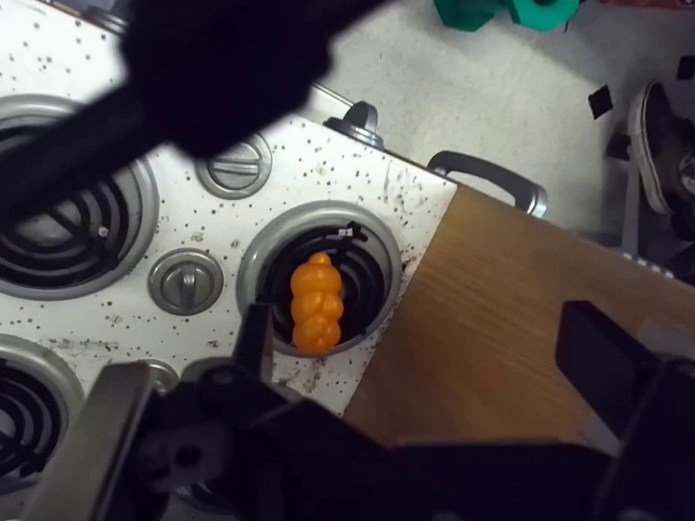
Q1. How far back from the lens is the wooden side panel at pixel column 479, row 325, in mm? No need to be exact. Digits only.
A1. 380

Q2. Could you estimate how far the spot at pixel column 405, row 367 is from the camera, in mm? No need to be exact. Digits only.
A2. 436

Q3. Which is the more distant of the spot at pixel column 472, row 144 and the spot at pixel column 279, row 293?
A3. spot at pixel column 472, row 144

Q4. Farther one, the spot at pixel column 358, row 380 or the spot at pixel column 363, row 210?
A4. spot at pixel column 358, row 380

